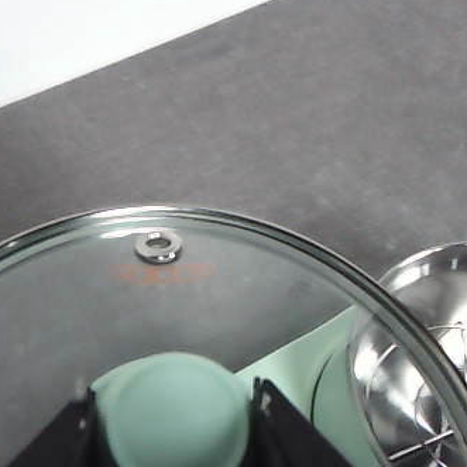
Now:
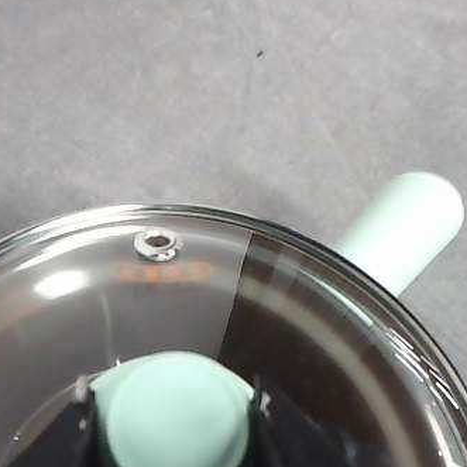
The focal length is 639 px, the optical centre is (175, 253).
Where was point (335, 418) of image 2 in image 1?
moved
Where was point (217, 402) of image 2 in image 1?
moved
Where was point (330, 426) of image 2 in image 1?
moved
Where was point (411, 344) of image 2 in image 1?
moved
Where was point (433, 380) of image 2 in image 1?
moved
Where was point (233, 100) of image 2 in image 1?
out of view
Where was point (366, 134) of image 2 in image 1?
out of view
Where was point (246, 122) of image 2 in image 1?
out of view
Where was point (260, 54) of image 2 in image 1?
out of view
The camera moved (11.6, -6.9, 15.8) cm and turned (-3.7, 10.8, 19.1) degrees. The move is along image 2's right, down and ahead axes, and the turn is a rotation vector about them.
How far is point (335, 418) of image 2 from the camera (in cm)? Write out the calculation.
In image 1: it moved, so can't triangulate
Estimated depth ≈ 16.8 cm
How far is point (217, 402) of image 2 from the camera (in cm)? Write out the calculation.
In image 1: it moved, so can't triangulate
Estimated depth ≈ 11.1 cm
